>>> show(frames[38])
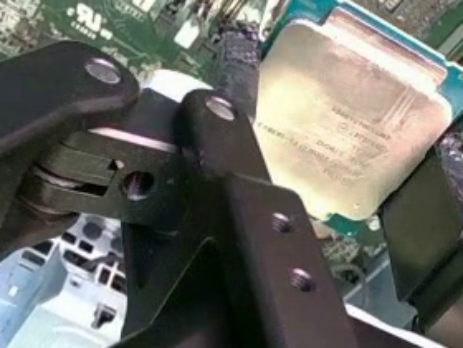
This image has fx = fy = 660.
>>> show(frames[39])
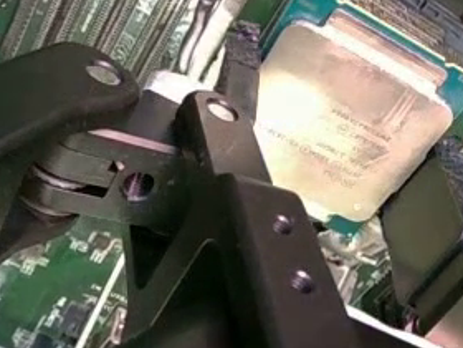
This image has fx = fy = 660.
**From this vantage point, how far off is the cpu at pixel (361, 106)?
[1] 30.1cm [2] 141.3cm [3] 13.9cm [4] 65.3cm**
[3] 13.9cm

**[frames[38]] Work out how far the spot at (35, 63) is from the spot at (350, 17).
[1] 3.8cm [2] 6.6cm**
[2] 6.6cm

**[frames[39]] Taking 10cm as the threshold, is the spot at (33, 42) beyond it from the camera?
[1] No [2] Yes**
[2] Yes

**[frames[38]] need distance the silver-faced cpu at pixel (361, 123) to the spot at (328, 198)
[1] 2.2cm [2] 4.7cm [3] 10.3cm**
[1] 2.2cm

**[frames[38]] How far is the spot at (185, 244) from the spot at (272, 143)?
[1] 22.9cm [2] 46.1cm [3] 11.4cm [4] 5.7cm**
[4] 5.7cm

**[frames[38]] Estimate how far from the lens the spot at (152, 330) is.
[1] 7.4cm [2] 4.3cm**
[1] 7.4cm

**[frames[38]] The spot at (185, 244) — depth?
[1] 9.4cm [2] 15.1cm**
[1] 9.4cm

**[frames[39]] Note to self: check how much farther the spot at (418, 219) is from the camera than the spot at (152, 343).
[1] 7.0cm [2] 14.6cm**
[1] 7.0cm

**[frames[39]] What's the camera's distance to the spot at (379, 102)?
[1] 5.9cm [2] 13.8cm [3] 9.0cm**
[2] 13.8cm

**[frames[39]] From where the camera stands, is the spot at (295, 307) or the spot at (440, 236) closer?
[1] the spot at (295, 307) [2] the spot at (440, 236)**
[1] the spot at (295, 307)

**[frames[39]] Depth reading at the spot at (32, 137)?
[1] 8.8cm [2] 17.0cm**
[1] 8.8cm

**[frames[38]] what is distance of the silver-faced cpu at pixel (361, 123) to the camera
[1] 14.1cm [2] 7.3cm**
[1] 14.1cm

